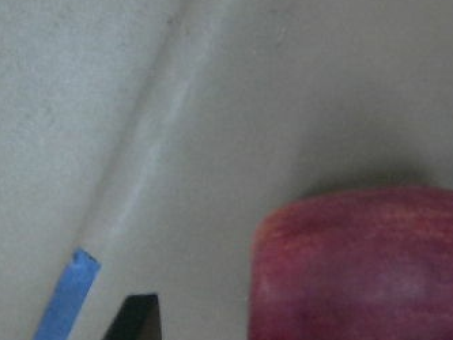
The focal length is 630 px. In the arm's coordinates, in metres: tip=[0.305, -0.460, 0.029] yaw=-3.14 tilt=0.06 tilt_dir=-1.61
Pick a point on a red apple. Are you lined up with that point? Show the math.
Red apple: pixel (388, 295)
Spot straight below the gripper: (348, 305)
Error right in the picture ≈ 0.007 m
Error up in the picture ≈ 0.012 m
Picture right, in the arm's axes = (cos(yaw), sin(yaw)) = (cos(-3.14), sin(-3.14)) = (-1.000, -0.002)
Picture up, in the arm's axes = (-sin(yaw), cos(yaw)) = (0.002, -1.000)
Move = error right * picture right + error up * picture up = 0.007 * (-1.000, -0.002) + 0.012 * (0.002, -1.000) = (-0.007, -0.012) m
New position = tip + move = (0.305, -0.460) + (-0.007, -0.012) = (0.298, -0.472) m
Distance to move = sqrt((-0.007)^2 + (-0.012)^2) = 0.014 m
Lined up (within 0.02 m)? 0.014 < 0.02, so yes
